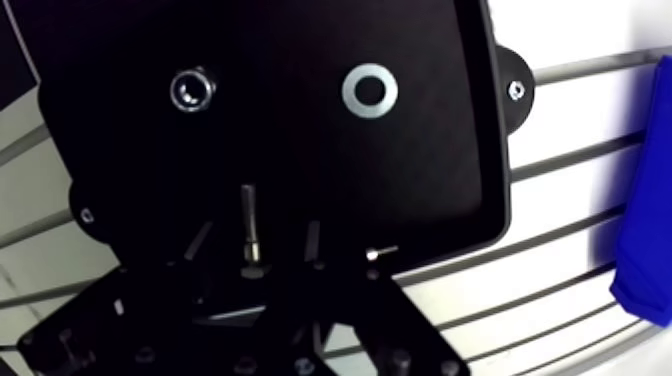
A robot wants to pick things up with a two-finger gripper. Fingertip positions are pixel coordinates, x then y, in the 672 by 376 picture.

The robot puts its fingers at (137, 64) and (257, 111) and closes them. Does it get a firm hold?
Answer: Yes

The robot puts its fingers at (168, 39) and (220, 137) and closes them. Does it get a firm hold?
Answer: Yes

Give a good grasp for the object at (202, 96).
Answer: [[168, 49], [225, 125]]

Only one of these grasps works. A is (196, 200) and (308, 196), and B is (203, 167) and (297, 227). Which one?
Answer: A

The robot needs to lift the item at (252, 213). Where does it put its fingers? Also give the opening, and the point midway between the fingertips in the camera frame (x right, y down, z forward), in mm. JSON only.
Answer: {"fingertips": [[225, 221], [281, 221]], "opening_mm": 28, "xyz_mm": [-38, 11, 182]}

